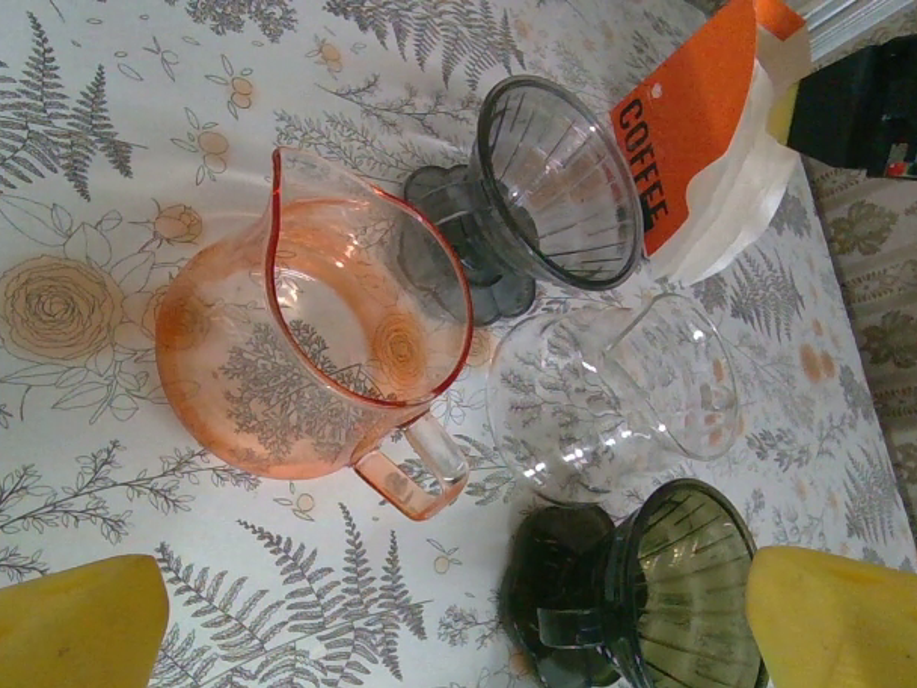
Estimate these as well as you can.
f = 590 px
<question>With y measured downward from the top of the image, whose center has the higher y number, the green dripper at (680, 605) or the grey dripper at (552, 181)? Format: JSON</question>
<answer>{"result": "the green dripper"}</answer>
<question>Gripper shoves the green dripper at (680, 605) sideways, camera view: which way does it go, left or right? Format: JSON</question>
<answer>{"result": "right"}</answer>
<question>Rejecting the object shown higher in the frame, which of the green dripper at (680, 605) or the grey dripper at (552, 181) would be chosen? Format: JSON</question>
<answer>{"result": "the green dripper"}</answer>
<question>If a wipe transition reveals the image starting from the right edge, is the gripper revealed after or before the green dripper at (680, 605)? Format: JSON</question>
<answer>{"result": "after"}</answer>
